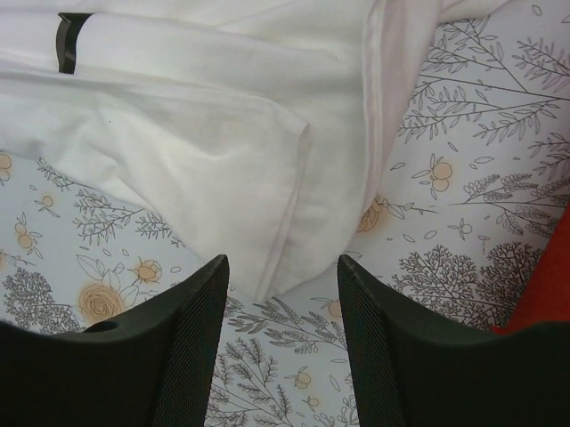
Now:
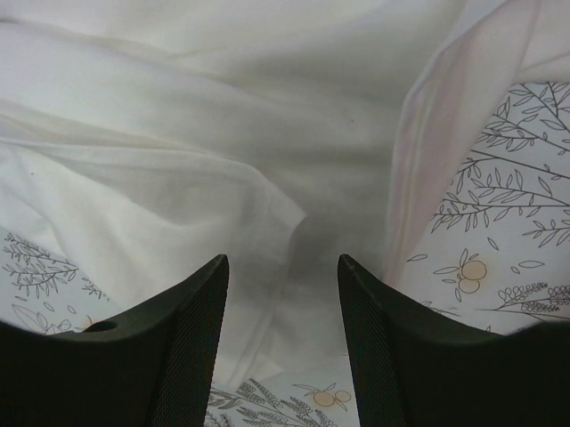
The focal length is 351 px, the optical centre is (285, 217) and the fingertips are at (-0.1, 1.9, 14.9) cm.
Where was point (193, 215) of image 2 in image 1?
[225, 145]
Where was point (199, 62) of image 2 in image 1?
[229, 27]
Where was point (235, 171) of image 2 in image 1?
[256, 104]
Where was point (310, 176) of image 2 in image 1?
[310, 103]
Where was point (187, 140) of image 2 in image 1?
[222, 84]
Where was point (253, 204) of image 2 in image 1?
[269, 131]
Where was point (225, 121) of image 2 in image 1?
[247, 64]
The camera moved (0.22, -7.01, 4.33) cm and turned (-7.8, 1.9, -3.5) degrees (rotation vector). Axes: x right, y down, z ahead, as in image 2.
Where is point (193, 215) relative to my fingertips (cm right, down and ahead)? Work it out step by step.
In image 1: (225, 145)
Lens distortion: small
Without the rotation = (225, 145) rotated by (7.8, -1.9, 3.5) degrees = (217, 89)
Shift in y = 89 − 215 = -126 px
Pixels from centre = 89 − 217 = -128 px
Depth = (focal length × move down − pixels from centre × move ahead) / shift = (351 × (-7.01) − (-128) × 4.33) / (-126) = (-2460.51 − (-554.24)) / (-126) = -1906.27 / (-126) = 15.1 cm
Right of the camera = (x − centre x) × depth / focal length = (193 − 285) × 15.1 / 351 = -4.0 cm
Down from the camera = (y − centre y) × depth / focal length = (215 − 217) × 15.1 / 351 = -0.1 cm
Offset = (right, down, depth) − fingertips = (-4.0, -0.1, 15.1) − (-0.1, 1.9, 14.9) = (-3.9, -2.0, 0.2) cm
Between the fingers? no
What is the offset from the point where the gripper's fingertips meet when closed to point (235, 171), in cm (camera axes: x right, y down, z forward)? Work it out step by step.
In image 1: (256, 104)
Lens distortion: small
Without the rotation = (256, 104) rotated by (7.8, -1.9, 3.5) degrees = (251, 46)
Shift in y = 46 − 171 = -125 px
Pixels from centre = 46 − 217 = -171 px
Depth = (focal length × move down − pixels from centre × move ahead) / shift = (351 × (-7.01) − (-171) × 4.33) / (-125) = (-2460.51 − (-740.43)) / (-125) = -1720.08 / (-125) = 13.8 cm
Right of the camera = (x − centre x) × depth / focal length = (235 − 285) × 13.8 / 351 = -2.0 cm
Down from the camera = (y − centre y) × depth / focal length = (171 − 217) × 13.8 / 351 = -1.8 cm
Offset = (right, down, depth) − fingertips = (-2.0, -1.8, 13.8) − (-0.1, 1.9, 14.9) = (-1.9, -3.7, -1.1) cm
Between the fingers? no
